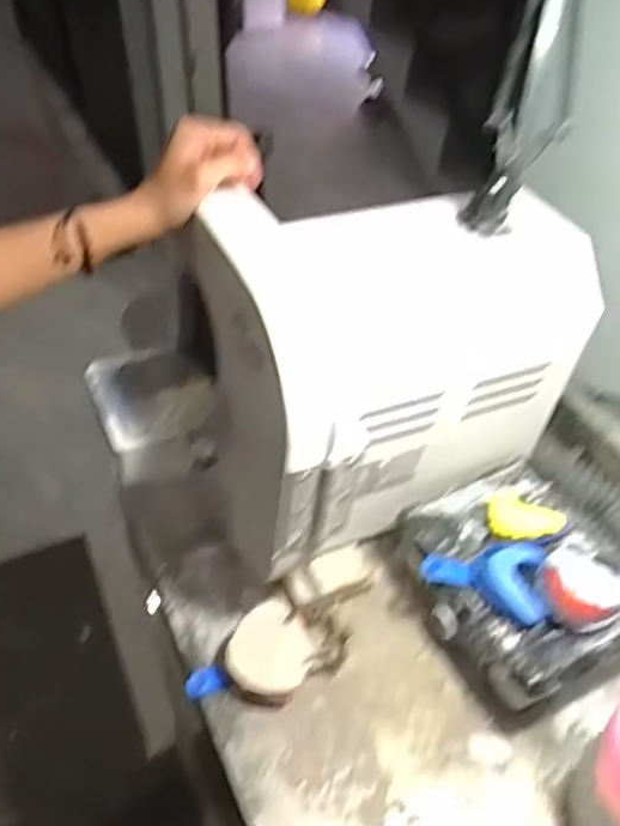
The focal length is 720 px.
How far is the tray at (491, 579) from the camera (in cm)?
66.8
